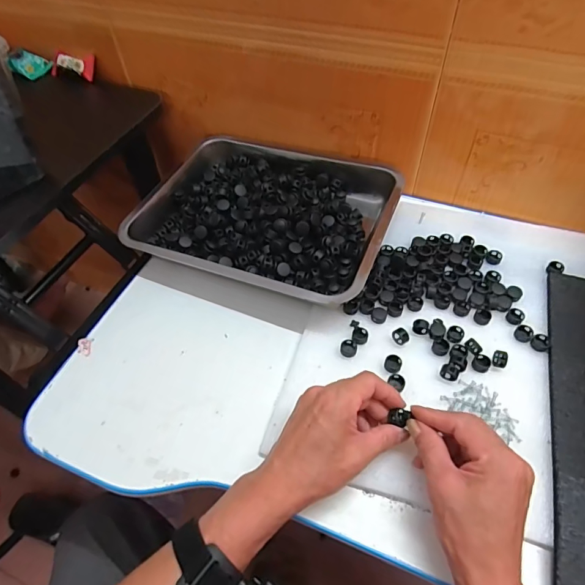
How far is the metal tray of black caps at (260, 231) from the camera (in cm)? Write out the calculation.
Endpoints: (139, 204), (370, 272)
Actual size ≈ 31.4 cm
Apparent size = √((370 - 139)² + (272 - 204)²) = 241 px
Focal length ≈ 420 px
Distance from the camera = focal length × actual size / apparent size = 420 × 31.4 / 241 = 54.7 cm
